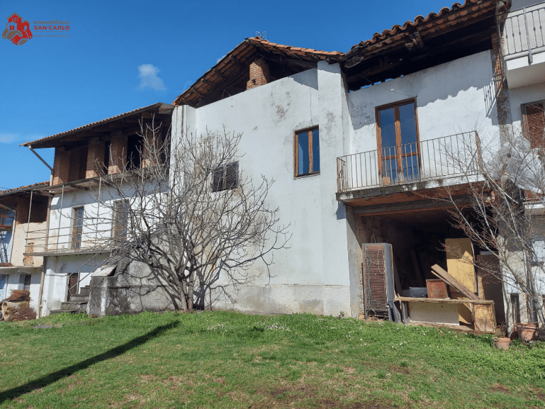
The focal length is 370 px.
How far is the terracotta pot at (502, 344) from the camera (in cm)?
681.2
